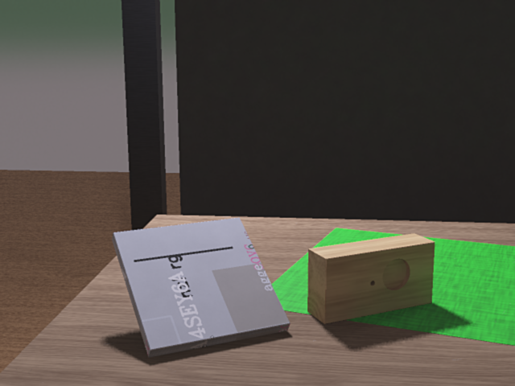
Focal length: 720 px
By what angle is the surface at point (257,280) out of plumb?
58 degrees
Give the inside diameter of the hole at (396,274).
30 mm
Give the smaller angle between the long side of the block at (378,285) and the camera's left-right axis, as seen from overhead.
25 degrees
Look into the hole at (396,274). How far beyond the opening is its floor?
6 mm
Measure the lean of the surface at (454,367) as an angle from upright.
90 degrees
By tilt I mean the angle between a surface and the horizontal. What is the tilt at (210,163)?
90 degrees
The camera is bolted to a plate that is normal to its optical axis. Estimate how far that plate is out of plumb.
13 degrees
